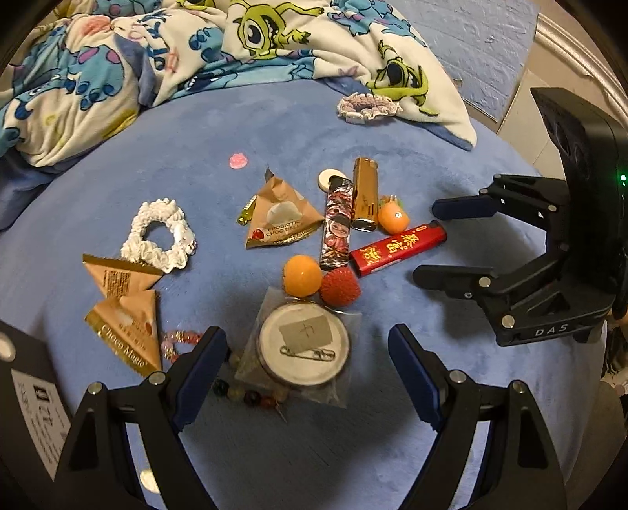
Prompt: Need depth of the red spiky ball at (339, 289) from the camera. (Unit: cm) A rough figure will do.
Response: The estimated depth of the red spiky ball at (339, 289) from the camera is 14 cm.

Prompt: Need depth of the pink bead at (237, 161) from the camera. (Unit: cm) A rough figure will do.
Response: The estimated depth of the pink bead at (237, 161) from the camera is 21 cm.

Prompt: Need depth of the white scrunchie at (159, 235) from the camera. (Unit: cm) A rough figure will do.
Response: The estimated depth of the white scrunchie at (159, 235) from the camera is 16 cm.

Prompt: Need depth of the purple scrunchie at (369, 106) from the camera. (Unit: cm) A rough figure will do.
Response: The estimated depth of the purple scrunchie at (369, 106) from the camera is 24 cm.

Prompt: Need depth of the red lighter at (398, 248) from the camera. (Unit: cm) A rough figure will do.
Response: The estimated depth of the red lighter at (398, 248) from the camera is 15 cm.

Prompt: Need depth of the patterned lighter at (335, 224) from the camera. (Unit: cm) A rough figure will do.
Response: The estimated depth of the patterned lighter at (335, 224) from the camera is 16 cm.

